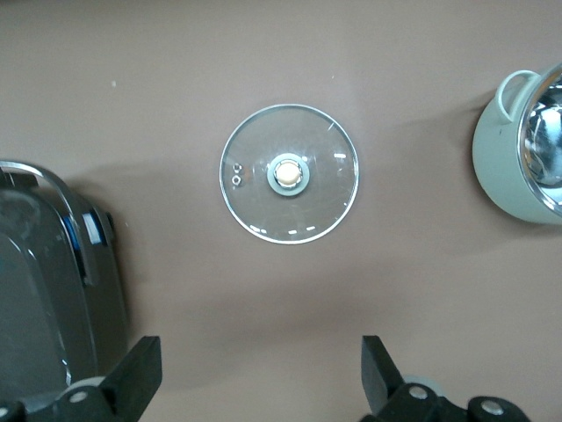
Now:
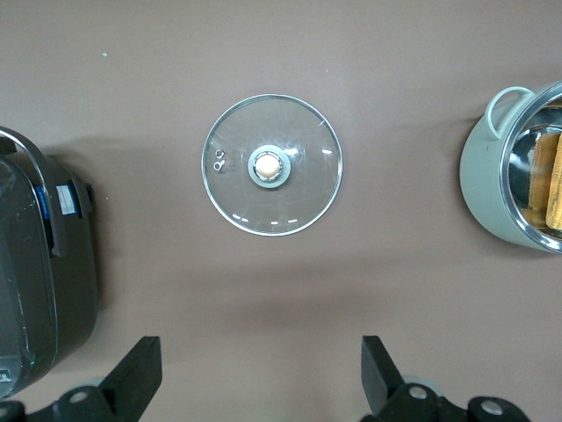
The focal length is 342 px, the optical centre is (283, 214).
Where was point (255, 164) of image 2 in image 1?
[275, 173]
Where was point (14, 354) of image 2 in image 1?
[57, 390]
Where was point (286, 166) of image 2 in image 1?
[305, 172]
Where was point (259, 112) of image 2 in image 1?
[271, 124]
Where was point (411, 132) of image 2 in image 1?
[421, 126]
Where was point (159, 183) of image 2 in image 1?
[178, 203]
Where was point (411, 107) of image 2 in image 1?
[418, 103]
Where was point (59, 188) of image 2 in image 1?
[84, 217]
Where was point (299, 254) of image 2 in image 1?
[326, 258]
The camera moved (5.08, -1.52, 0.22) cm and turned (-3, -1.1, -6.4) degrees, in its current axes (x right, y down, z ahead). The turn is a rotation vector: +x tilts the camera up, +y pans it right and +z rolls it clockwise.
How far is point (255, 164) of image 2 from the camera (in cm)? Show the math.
In image 1: (275, 173)
Lens distortion: small
Without the rotation = (275, 173) rotated by (3, 1.1, 6.4) degrees = (287, 154)
Parallax in x = 287 − 255 = 32 px
Pixels from centre = 287 − 283 = 4 px
Depth = (focal length × move right − pixels from centre × move ahead) ÷ parallax = (342 × 5.08 − 4 × 0.22) ÷ 32 = (1737.36 − 0.88) ÷ 32 = 1736.48 ÷ 32 = 54.3 cm
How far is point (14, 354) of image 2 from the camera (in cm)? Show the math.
In image 1: (57, 390)
Lens distortion: small
Without the rotation = (57, 390) rotated by (3, 1.1, 6.4) degrees = (55, 341)
Parallax in x = 55 − 14 = 41 px
Pixels from centre = 55 − 283 = -228 px
Depth = (focal length × move right − pixels from centre × move ahead) ÷ parallax = (342 × 5.08 − (-228) × 0.22) ÷ 41 = (1737.36 − (-50.16)) ÷ 41 = 1787.52 ÷ 41 = 43.6 cm
